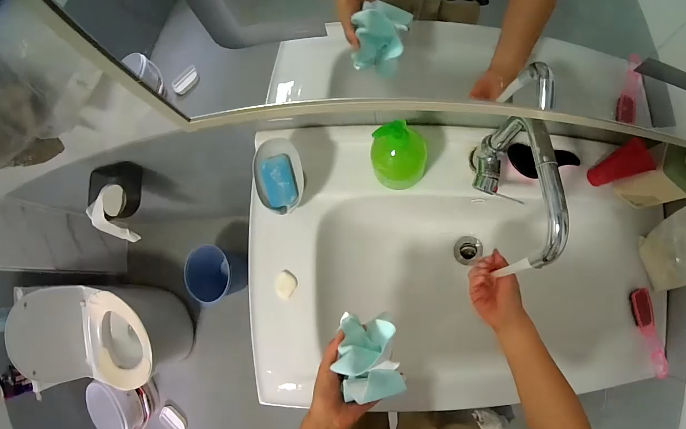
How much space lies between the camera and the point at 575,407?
0.30 metres

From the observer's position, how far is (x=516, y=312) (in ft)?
1.41

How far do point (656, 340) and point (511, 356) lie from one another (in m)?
0.34

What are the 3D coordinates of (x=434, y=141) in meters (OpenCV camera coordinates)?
(0.147, -0.124, 0.550)

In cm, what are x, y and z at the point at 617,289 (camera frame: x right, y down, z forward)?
(49.4, 12.9, 46.2)

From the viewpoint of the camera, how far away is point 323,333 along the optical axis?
554 mm

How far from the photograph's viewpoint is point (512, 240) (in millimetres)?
659

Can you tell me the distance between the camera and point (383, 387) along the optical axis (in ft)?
1.33

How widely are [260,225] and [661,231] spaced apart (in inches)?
28.73

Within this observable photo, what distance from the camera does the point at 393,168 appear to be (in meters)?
0.49

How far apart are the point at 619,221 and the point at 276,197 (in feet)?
1.98

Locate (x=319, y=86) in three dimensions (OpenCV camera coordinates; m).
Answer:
(-0.056, -0.238, 0.615)

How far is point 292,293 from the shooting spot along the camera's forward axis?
1.852ft

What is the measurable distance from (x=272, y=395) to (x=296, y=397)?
44 mm

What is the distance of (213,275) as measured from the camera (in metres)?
1.24

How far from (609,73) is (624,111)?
9.4 centimetres

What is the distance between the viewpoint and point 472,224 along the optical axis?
67.3cm
